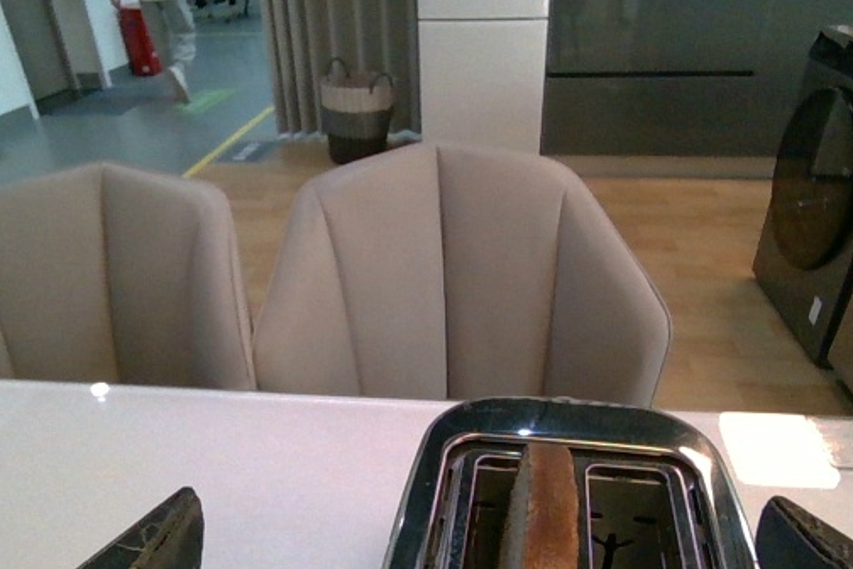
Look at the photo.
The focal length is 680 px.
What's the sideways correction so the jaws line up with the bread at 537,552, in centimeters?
It comes to 3.0 centimeters to the right.
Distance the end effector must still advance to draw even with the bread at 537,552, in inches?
Still 3.4 inches.
